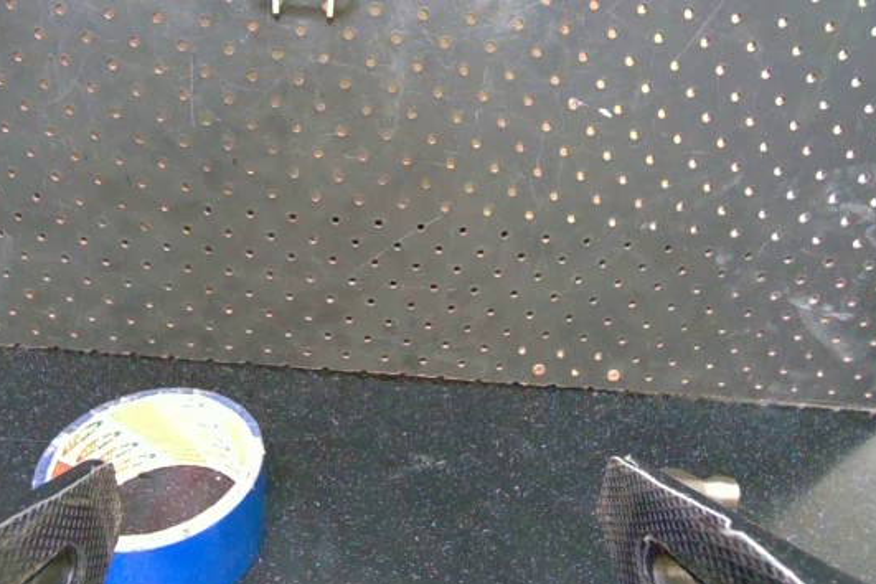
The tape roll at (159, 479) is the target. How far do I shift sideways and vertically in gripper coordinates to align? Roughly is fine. Left 11 cm; down 14 cm
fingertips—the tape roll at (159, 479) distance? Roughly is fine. Approx. 22 cm
